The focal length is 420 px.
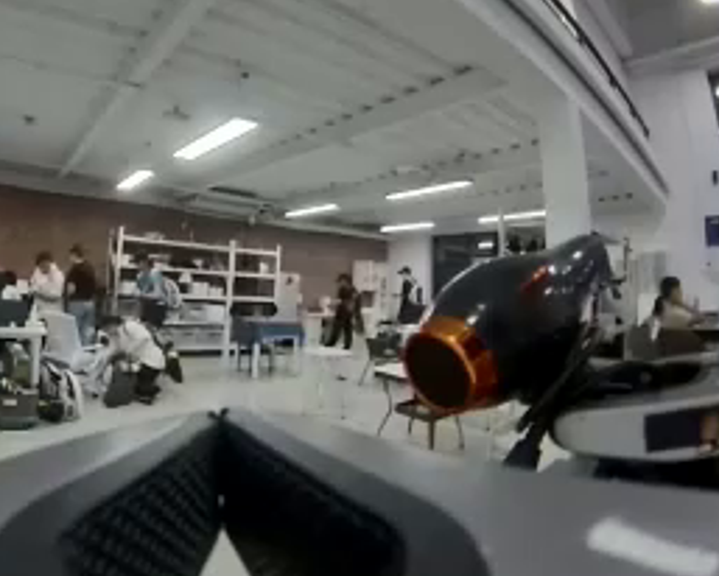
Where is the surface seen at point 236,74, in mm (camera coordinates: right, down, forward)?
(-820, -1555, 2707)

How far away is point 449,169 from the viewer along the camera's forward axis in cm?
495.3

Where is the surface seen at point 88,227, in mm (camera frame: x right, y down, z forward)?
(-3020, -618, 4033)

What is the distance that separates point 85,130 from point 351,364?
13.275 ft

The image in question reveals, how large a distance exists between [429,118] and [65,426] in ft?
13.339

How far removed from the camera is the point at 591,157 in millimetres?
3852

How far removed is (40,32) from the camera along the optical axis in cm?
176.8

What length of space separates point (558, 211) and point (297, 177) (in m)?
2.967

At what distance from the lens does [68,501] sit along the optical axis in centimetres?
5.9

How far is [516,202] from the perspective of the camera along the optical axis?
5.492 metres

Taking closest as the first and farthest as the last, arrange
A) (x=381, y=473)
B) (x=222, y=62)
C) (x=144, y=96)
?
(x=381, y=473) → (x=222, y=62) → (x=144, y=96)

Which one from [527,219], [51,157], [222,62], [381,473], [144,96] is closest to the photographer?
[381,473]

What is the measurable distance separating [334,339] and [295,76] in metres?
3.237

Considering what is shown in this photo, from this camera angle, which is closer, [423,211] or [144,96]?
[144,96]

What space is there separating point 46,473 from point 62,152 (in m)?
5.470

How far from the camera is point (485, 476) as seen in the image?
0.282 ft

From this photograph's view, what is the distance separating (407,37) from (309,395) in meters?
3.589

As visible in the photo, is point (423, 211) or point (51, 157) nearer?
point (51, 157)

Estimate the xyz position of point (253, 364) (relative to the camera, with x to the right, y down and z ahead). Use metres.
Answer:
(-1.239, 0.959, 5.038)

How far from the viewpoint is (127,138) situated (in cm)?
370.6

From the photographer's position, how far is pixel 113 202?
13.692ft

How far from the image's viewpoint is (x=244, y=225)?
193.39 inches
